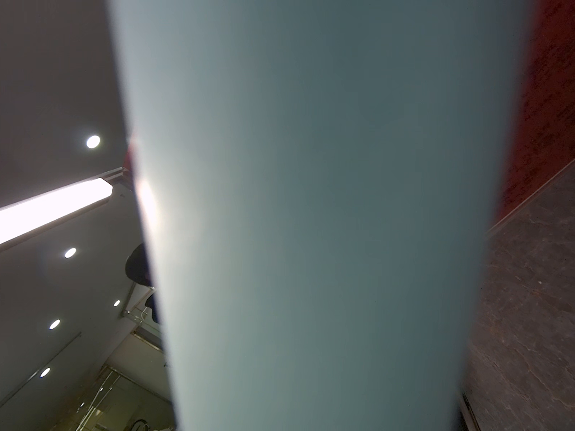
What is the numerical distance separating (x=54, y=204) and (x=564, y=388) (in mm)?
992

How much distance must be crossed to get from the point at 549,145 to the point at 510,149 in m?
0.079

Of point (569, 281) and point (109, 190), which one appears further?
point (109, 190)

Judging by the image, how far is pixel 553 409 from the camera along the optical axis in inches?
13.09

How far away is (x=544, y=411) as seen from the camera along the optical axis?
0.339m

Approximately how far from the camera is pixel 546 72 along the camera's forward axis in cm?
48.5

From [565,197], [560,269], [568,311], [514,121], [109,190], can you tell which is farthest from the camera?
[109,190]

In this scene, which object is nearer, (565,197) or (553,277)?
(553,277)

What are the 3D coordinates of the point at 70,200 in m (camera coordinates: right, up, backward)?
(-0.520, 0.035, -0.599)

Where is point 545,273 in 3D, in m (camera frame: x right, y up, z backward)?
(0.474, -0.099, -0.427)

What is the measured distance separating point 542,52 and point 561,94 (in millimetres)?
96

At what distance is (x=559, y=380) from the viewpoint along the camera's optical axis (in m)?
0.341

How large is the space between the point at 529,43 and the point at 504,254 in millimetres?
413

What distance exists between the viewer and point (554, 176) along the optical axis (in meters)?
0.534

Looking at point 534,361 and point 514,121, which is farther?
point 514,121

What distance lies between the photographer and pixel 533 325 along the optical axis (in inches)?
15.85

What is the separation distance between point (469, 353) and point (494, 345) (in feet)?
0.165

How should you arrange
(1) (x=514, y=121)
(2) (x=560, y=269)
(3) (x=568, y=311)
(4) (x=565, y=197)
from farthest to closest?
1. (1) (x=514, y=121)
2. (4) (x=565, y=197)
3. (2) (x=560, y=269)
4. (3) (x=568, y=311)

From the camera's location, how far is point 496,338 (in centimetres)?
44.4

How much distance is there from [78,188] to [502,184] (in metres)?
1.071

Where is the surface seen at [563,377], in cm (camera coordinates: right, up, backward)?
(40.2, -22.0, -34.0)

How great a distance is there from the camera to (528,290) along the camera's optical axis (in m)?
0.436

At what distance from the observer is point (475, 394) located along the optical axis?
0.426 m
